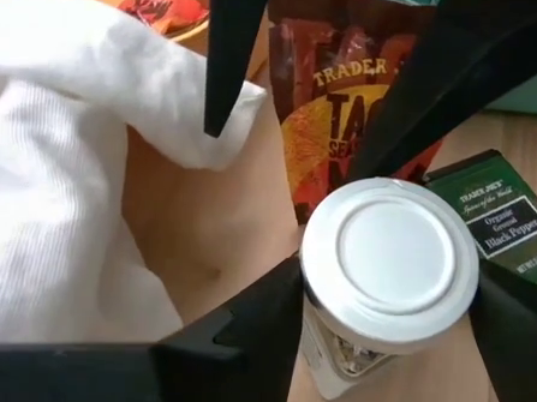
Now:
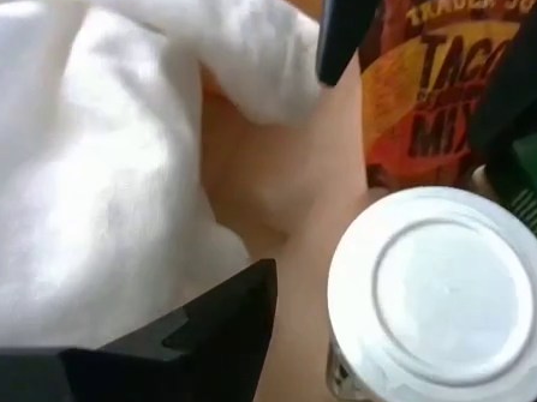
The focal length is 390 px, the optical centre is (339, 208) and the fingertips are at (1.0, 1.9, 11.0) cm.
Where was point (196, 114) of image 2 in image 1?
[117, 168]
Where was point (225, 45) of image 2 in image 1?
[143, 105]
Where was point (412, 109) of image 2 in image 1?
[327, 156]
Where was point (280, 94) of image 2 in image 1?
[201, 143]
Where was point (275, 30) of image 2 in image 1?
[197, 88]
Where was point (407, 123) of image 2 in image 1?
[324, 167]
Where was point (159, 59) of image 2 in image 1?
[75, 122]
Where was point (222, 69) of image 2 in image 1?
[141, 126]
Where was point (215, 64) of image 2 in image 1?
[134, 122]
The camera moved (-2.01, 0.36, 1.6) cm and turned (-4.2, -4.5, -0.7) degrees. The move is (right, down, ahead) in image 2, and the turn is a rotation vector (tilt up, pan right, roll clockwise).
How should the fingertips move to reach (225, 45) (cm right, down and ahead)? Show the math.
Match in image 1: (143, 105)
Lens distortion: small
Corrected for the turn = (143, 105) rotated by (4.2, 4.5, 0.7) degrees = (178, 76)
Disparity in x = 178 - 225 = -47 px
Pixels from centre = 178 - 339 = -161 px
Depth = (focal length * move right - pixels from centre * move ahead) / disparity = (390 * (-2.01) - (-161) * 1.6) / (-47) = (-783.9 - (-257.6)) / (-47) = -526.3 / (-47) = 11.2 cm
Right of the camera = (x - centre x) * depth / focal length = (225 - 339) * 11.2 / 390 = -3.3 cm
Down from the camera = (y - centre y) * depth / focal length = (45 - 208) * 11.2 / 390 = -4.7 cm
From the fingertips = (right, down, depth) - fingertips = (-3.3, -4.7, 11.2) - (1.0, 1.9, 11.0) = (-4.3, -6.6, 0.2) cm
If I closed now, would that point be between the fingertips? no
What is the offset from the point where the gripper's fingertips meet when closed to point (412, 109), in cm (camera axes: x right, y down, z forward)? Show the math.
Match in image 1: (327, 156)
Lens distortion: small
Corrected for the turn = (327, 156) rotated by (4.2, 4.5, 0.7) degrees = (359, 127)
Disparity in x = 359 - 412 = -53 px
Pixels from centre = 359 - 339 = 20 px
Depth = (focal length * move right - pixels from centre * move ahead) / disparity = (390 * (-2.01) - 20 * 1.6) / (-53) = (-783.9 - 32) / (-53) = -815.9 / (-53) = 15.4 cm
Right of the camera = (x - centre x) * depth / focal length = (412 - 339) * 15.4 / 390 = 2.9 cm
Down from the camera = (y - centre y) * depth / focal length = (109 - 208) * 15.4 / 390 = -3.9 cm
From the fingertips = (right, down, depth) - fingertips = (2.9, -3.9, 15.4) - (1.0, 1.9, 11.0) = (1.9, -5.8, 4.4) cm
If I closed now, would that point be between the fingertips? no
